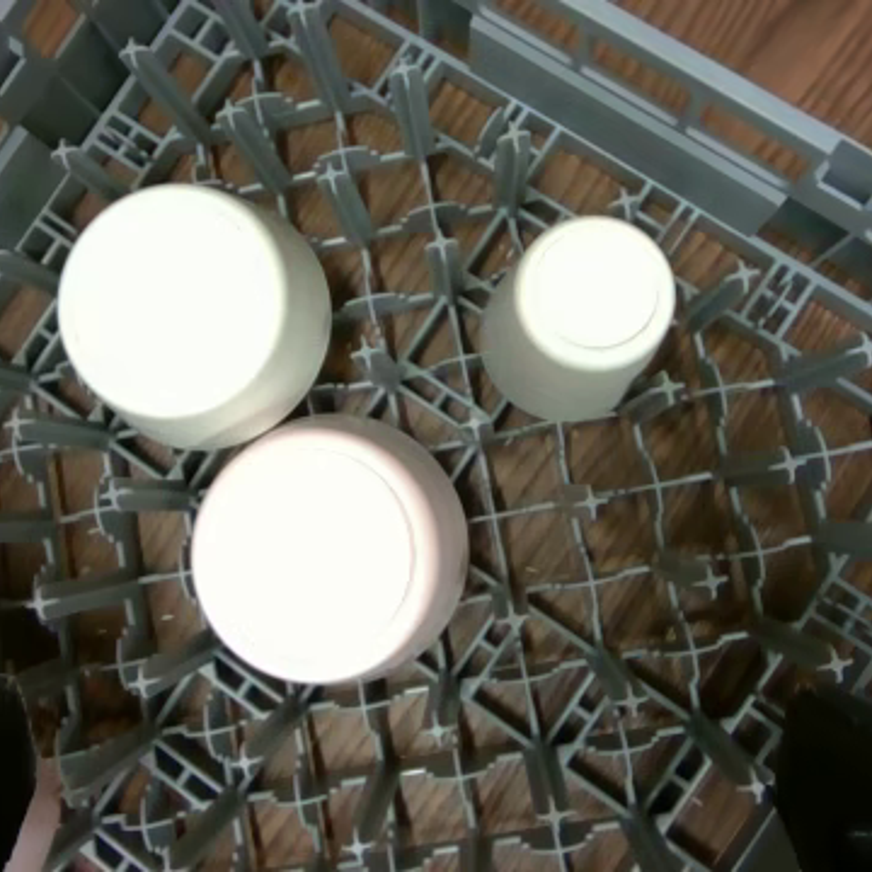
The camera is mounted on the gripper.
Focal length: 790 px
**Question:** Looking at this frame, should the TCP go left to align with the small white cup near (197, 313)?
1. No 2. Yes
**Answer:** 2.

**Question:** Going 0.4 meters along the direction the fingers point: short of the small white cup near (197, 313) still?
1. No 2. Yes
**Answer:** 1.

